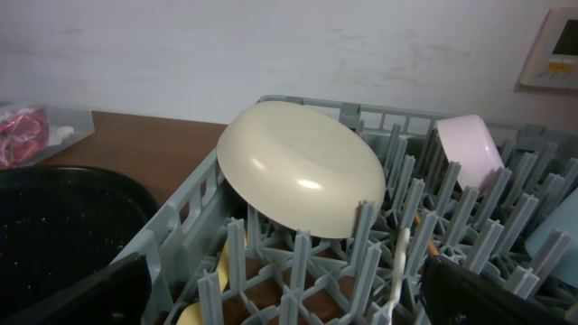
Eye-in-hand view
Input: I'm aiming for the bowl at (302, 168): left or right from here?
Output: right
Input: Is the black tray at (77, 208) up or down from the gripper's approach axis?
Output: down
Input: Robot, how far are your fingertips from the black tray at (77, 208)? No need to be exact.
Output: 385 mm
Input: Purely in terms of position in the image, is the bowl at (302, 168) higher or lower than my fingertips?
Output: higher
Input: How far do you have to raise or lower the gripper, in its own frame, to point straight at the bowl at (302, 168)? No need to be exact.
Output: 49 mm down
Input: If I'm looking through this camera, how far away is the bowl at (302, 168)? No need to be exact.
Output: 277 mm
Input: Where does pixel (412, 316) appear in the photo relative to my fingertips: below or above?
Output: below
